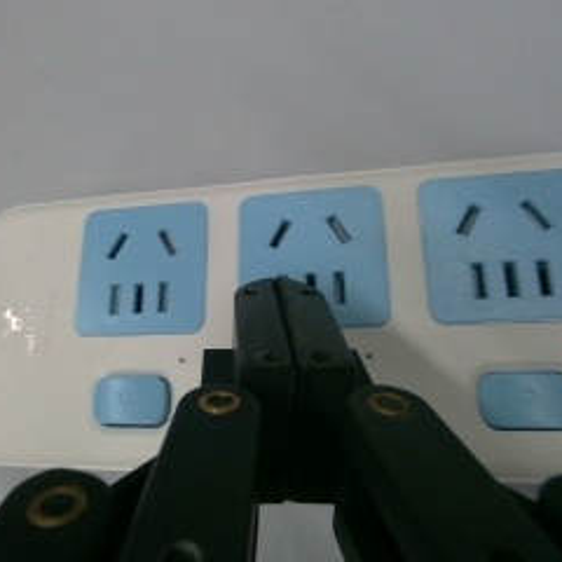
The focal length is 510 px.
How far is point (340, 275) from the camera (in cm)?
11.5
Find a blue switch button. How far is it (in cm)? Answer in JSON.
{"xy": [528, 399], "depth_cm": 10.0}
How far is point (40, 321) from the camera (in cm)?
13.1
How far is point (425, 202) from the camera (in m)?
0.115
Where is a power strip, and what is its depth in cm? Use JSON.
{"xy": [497, 270], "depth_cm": 10.8}
